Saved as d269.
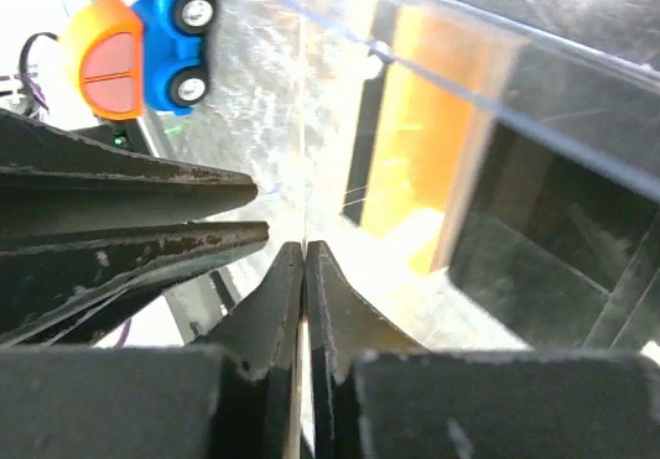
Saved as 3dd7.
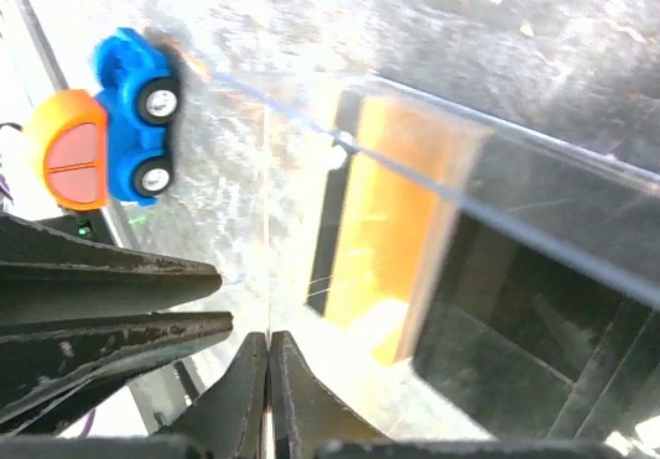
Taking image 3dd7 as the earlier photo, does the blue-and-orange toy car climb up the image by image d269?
Yes.
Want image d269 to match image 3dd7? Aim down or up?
Up.
